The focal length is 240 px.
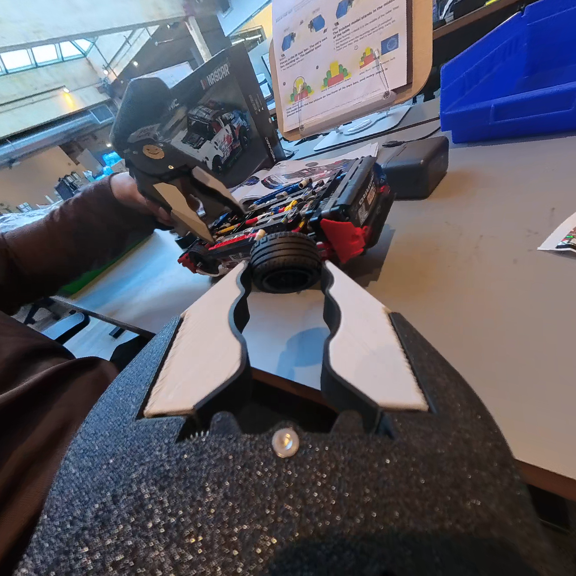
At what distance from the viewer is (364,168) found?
0.22m

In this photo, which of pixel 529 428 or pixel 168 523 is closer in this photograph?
pixel 168 523

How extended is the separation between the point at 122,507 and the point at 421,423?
0.211 feet

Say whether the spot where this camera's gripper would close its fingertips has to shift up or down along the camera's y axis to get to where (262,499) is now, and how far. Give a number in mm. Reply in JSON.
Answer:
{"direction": "down", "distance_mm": 52}

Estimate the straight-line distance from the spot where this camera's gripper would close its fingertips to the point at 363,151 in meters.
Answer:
0.47

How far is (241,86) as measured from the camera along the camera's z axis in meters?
0.52

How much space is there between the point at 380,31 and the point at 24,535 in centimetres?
82.2

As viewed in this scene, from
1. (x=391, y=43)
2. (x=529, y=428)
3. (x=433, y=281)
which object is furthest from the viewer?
(x=391, y=43)

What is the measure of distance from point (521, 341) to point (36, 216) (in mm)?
946

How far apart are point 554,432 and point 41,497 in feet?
1.14

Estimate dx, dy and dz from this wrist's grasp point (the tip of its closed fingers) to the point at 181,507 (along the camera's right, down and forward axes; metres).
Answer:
(-0.018, 0.053, -0.110)

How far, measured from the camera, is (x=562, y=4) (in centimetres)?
38.0

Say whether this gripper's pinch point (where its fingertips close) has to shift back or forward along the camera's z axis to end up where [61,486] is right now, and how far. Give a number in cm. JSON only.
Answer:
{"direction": "back", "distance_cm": 10.5}

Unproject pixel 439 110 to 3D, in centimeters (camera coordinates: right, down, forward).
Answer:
(32.2, -37.9, 51.6)

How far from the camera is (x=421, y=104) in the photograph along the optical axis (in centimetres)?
59.5

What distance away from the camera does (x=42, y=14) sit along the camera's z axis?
391.8 centimetres

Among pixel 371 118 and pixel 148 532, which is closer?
pixel 148 532

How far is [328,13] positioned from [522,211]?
58.4 cm

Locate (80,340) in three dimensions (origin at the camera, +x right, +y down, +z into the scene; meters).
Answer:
(-1.739, 0.438, 2.023)

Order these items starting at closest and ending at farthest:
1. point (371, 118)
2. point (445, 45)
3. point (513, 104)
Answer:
point (513, 104) → point (371, 118) → point (445, 45)

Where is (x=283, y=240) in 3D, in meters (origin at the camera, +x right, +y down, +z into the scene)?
(-0.003, -0.026, 0.134)

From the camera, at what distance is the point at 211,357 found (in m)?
0.08

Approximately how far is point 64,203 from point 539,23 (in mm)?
817

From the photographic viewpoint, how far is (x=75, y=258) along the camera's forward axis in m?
0.38

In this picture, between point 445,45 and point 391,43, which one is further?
point 445,45

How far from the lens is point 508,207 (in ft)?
0.78

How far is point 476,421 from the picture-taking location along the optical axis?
60mm
